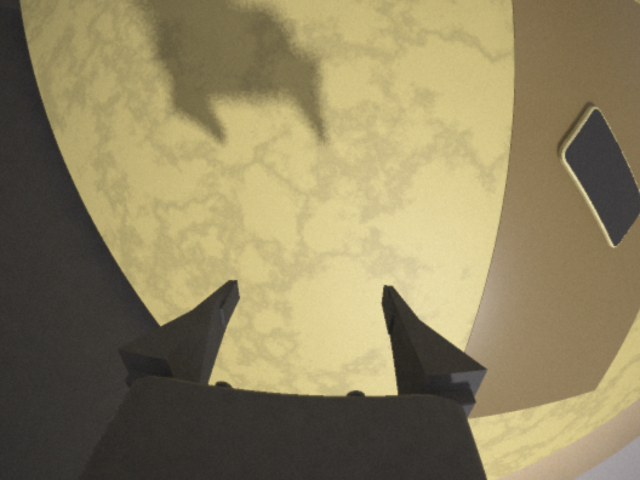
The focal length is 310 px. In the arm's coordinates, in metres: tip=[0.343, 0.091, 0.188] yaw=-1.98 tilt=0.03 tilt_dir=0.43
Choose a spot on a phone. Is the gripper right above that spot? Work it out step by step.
Phone: at (603, 175)
Where the gripper would land: (323, 221)
Gap right in the picture ≈ 0.260 m
Gap up in the picture ≈ 0.062 m
Picture right, in the arm's axes = (cos(yaw), sin(yaw)) = (cos(-1.98), sin(-1.98)) = (-0.398, -0.917)
Picture up, in the arm's axes = (-sin(yaw), cos(yaw)) = (0.917, -0.398)
Move = gap right × picture right + gap up × picture up = 0.260 × (-0.398, -0.917) + 0.062 × (0.917, -0.398) = (-0.047, -0.263) m
Goal = tip + move = (0.343, 0.091) + (-0.047, -0.263) = (0.296, -0.172) m
Length of the move = √((-0.047)² + (-0.263)²) = 0.267 m
Lined up (within 0.02 m)? 0.267 ≥ 0.02, so no
